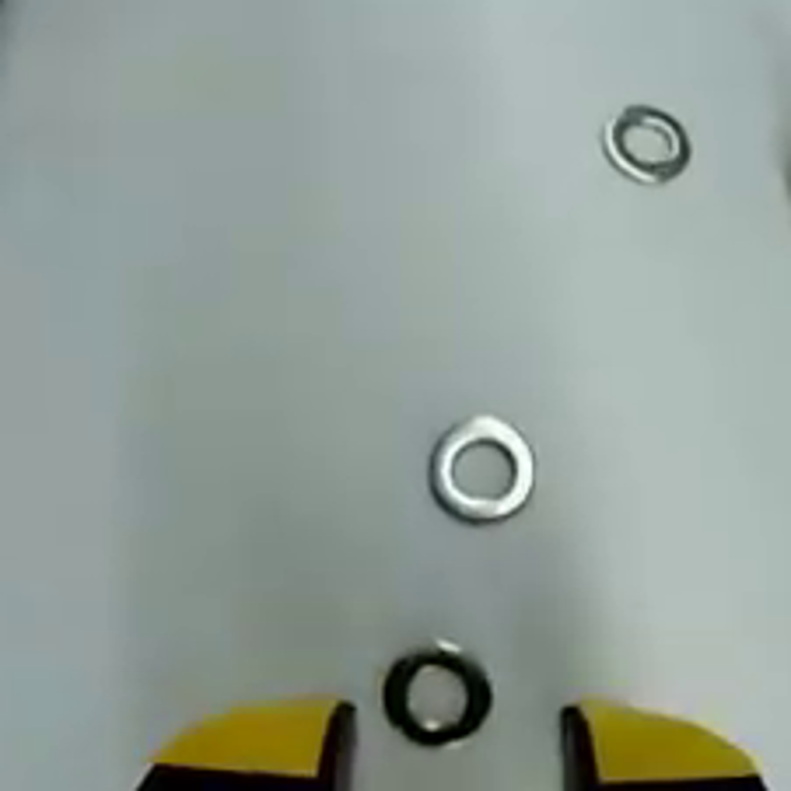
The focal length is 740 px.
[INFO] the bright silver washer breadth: 0.7 inches
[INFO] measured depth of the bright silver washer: 5.4 inches
